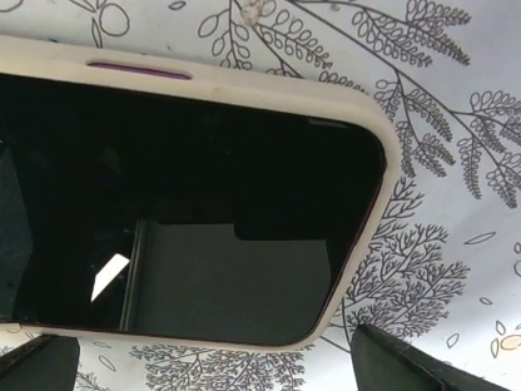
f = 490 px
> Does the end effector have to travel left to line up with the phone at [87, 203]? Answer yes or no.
yes
